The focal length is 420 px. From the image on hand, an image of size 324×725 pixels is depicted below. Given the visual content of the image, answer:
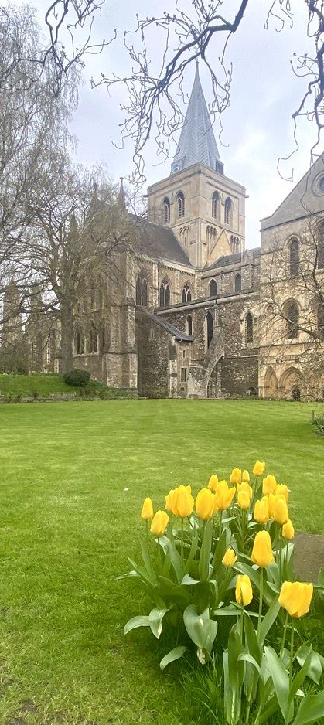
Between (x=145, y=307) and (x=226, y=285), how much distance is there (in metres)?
8.10

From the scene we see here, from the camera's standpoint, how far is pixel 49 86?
149 inches

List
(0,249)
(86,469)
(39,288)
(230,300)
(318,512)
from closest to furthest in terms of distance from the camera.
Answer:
(318,512), (86,469), (0,249), (39,288), (230,300)

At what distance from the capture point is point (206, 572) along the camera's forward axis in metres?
1.88

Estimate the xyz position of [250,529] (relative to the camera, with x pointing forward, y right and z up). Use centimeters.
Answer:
(278, 59, -112)

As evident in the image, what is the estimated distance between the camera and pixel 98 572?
2.75 metres

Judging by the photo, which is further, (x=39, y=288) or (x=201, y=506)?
(x=39, y=288)

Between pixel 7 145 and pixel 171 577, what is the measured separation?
15.2 meters

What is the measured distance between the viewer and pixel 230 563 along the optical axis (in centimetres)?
160

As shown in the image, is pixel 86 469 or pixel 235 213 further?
pixel 235 213

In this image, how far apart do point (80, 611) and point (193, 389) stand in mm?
30978

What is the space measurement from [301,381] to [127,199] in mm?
18835

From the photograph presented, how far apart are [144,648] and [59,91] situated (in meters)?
3.74

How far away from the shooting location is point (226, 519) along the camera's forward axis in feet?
8.56

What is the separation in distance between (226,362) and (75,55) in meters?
31.6

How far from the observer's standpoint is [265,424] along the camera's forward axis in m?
13.1

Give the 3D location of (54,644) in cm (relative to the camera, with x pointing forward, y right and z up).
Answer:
(200, -52, -137)

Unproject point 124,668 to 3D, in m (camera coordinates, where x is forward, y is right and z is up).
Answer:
(1.84, -0.17, -1.37)

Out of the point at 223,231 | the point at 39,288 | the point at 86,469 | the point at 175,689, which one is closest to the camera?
the point at 175,689

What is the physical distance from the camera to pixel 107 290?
87.6 ft

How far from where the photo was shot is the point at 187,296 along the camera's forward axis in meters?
45.6

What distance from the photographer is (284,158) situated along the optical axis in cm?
325

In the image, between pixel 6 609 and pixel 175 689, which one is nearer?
pixel 175 689
